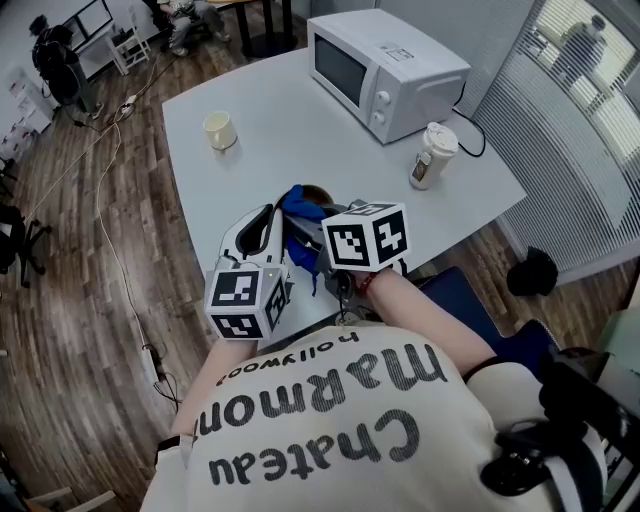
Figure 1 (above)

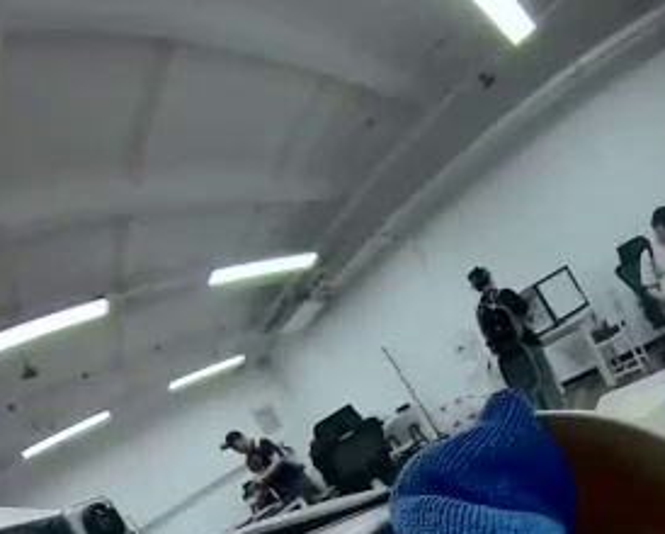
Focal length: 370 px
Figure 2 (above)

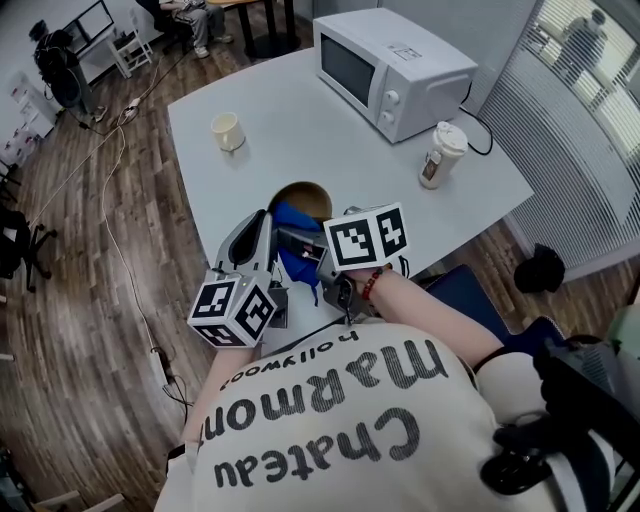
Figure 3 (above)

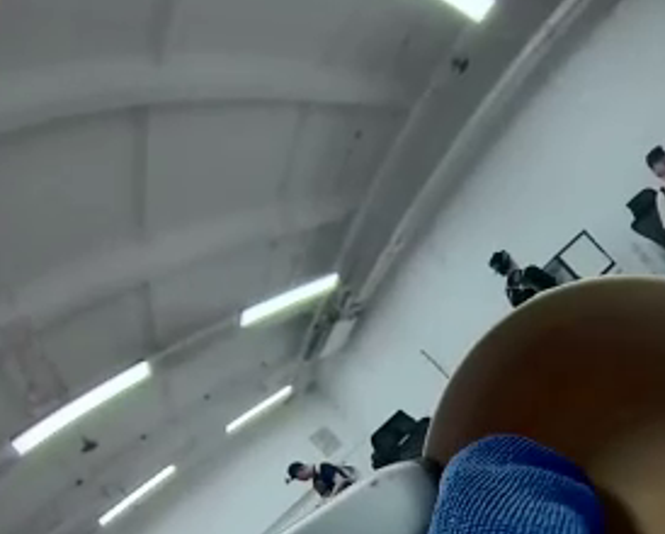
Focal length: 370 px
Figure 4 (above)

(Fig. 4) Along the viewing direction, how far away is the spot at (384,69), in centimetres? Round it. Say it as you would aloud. three hundred forty-three centimetres
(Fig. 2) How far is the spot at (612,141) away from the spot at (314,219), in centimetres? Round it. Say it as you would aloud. three hundred forty-six centimetres
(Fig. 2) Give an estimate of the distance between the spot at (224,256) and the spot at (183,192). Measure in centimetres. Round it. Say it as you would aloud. one hundred nineteen centimetres
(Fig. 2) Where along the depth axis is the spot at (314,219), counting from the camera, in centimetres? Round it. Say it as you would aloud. four hundred ninety-two centimetres
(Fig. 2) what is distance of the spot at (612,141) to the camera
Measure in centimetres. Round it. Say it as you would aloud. two hundred seventy-eight centimetres
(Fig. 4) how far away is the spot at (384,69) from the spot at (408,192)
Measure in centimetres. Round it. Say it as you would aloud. one hundred twenty-seven centimetres
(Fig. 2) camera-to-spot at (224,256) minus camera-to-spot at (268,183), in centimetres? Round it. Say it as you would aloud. sixty-seven centimetres
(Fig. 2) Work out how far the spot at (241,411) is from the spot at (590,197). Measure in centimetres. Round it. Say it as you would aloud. five hundred sixty-five centimetres
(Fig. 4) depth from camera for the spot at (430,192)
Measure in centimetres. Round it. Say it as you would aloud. four hundred four centimetres
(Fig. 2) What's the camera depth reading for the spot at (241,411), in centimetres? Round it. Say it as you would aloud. five hundred eighty-eight centimetres
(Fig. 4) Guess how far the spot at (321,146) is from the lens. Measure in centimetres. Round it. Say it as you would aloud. three hundred eighty-two centimetres
